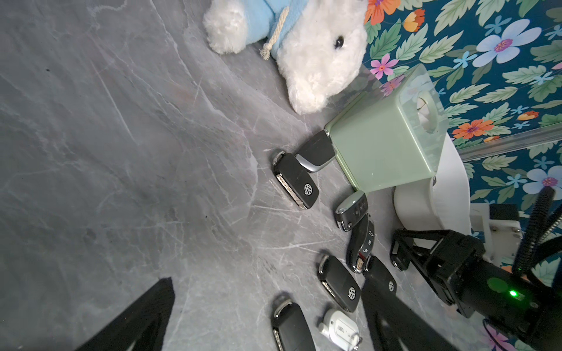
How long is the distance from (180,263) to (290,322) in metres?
0.112

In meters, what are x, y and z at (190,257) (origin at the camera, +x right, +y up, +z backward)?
(-0.066, -0.061, -0.160)

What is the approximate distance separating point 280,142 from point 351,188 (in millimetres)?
139

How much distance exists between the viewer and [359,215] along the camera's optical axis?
26.8cm

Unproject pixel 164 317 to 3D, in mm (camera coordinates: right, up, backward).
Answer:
(-47, -58, -86)

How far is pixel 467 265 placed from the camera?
23.2 centimetres

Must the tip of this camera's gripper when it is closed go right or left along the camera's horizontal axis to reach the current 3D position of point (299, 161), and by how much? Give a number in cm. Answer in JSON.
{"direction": "right", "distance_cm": 3.2}

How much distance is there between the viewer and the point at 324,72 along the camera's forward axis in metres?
0.224

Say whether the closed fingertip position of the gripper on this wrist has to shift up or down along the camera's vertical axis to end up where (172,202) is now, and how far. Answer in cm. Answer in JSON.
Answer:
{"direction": "up", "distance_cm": 3.1}

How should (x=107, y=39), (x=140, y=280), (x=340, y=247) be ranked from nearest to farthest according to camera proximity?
(x=140, y=280)
(x=107, y=39)
(x=340, y=247)

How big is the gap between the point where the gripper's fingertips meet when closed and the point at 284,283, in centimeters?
12.0

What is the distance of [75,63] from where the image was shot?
14.6 centimetres

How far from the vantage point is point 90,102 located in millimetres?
146

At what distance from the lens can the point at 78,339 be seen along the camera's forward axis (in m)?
0.117

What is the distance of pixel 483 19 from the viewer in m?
0.361

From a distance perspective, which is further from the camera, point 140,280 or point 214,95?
point 214,95

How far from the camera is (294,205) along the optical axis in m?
0.232

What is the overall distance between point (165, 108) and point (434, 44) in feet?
1.735

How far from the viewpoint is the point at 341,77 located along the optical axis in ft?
0.751

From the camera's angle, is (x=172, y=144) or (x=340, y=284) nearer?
(x=172, y=144)

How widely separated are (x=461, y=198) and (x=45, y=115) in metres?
0.646

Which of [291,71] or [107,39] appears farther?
[291,71]

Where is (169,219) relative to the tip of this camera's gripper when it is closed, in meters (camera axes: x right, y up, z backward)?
(-0.082, 0.019, -0.062)

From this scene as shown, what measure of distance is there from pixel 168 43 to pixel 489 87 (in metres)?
0.687

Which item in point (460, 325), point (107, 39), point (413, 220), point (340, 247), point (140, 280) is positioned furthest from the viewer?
point (460, 325)

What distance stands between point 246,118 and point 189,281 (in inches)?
6.23

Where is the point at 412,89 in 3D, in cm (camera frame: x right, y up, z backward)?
(18.6, 10.8, -25.7)
